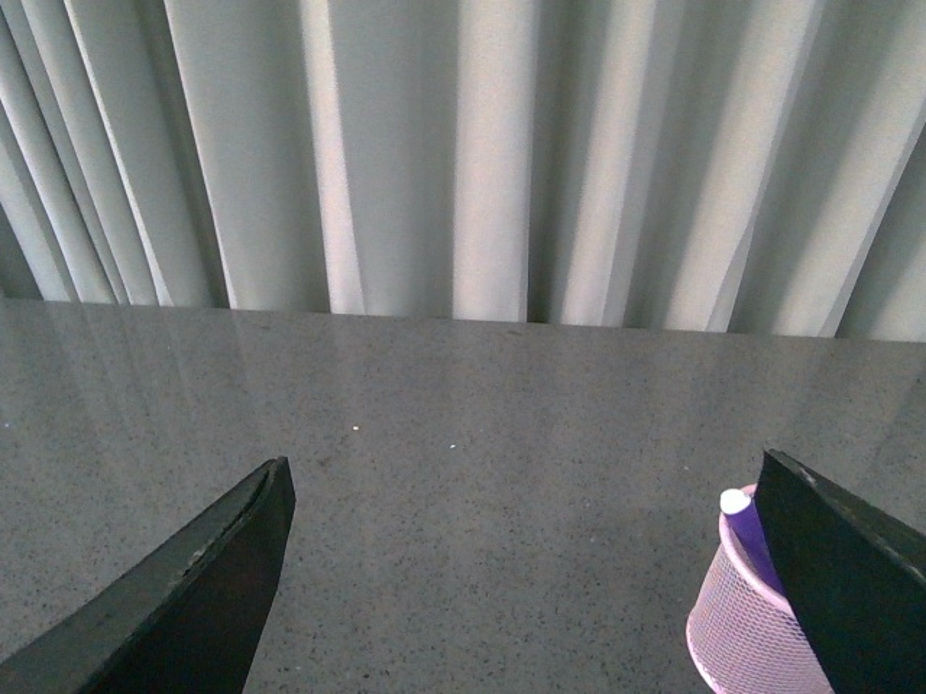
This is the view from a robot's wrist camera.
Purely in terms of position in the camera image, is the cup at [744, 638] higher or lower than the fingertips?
lower
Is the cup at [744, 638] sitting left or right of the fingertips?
right
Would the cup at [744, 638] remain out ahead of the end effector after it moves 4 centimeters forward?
yep
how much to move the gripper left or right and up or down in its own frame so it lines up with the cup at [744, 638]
right by 13.1 centimeters / down by 19.5 centimeters
